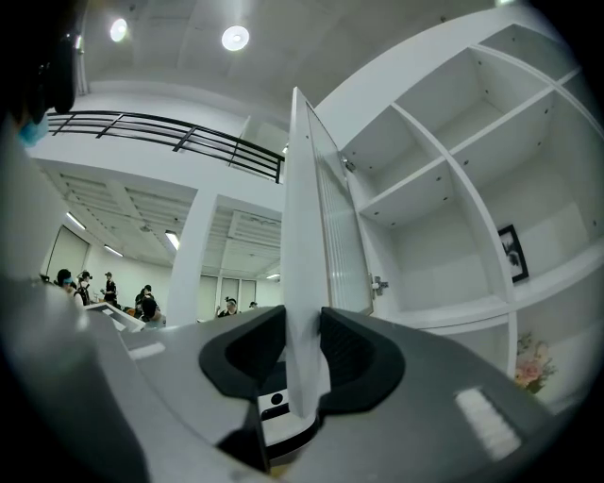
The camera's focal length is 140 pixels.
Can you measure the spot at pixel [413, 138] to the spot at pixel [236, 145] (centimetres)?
I get 237.1cm.

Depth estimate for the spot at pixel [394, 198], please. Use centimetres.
The depth is 34.1cm.

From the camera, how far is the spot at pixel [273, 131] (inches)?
Depth: 111.5in.

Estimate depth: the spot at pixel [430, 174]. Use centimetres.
That's 25.3cm.

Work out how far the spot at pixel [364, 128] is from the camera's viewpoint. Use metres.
Maybe 0.428m.

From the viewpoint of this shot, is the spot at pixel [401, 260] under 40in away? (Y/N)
Y

